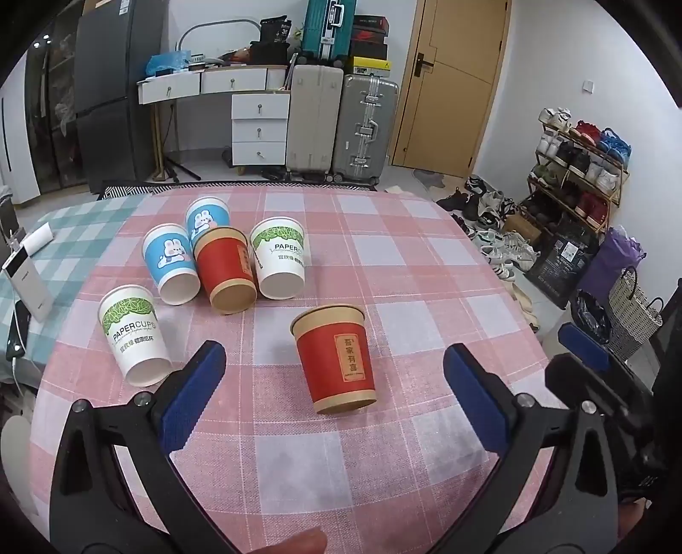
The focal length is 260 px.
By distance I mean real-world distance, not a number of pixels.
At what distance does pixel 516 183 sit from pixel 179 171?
287.2 cm

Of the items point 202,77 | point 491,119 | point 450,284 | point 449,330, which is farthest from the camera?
point 491,119

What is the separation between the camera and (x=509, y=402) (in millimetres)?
65

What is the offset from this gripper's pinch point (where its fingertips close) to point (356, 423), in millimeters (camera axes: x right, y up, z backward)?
(21, -113, -86)

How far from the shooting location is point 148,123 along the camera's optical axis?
1320 millimetres

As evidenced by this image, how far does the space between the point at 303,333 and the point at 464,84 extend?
263.4 cm

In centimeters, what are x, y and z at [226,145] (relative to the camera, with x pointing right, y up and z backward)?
(-89.2, 101.2, -188.9)

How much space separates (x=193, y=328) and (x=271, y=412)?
134 mm

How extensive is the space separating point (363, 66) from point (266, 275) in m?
1.695

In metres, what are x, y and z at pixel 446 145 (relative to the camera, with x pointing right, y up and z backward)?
(1.093, 1.188, -2.192)

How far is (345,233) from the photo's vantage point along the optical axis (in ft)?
1.474

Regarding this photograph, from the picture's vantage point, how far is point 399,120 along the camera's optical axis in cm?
198.6

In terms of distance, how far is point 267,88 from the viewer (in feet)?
4.202

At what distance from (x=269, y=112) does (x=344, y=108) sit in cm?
46.4

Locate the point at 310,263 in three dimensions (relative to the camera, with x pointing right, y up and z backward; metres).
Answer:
(-0.034, 0.007, -0.381)

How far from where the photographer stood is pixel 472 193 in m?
2.098

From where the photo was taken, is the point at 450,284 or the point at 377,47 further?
the point at 377,47

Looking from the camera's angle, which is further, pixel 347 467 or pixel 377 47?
pixel 377 47

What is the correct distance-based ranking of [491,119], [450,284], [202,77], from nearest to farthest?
1. [450,284]
2. [202,77]
3. [491,119]

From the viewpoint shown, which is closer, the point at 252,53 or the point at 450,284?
the point at 450,284

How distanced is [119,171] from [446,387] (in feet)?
6.936

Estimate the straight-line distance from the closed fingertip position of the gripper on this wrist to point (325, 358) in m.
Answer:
0.084

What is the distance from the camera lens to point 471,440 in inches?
7.98

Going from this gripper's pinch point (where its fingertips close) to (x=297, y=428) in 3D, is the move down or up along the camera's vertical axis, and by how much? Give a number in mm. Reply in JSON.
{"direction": "down", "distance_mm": 112}

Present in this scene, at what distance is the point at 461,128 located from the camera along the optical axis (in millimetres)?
2082

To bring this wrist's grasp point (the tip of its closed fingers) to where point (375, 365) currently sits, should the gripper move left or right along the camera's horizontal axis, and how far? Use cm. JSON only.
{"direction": "right", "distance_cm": 4.5}

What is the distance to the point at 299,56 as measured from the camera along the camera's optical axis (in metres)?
1.197
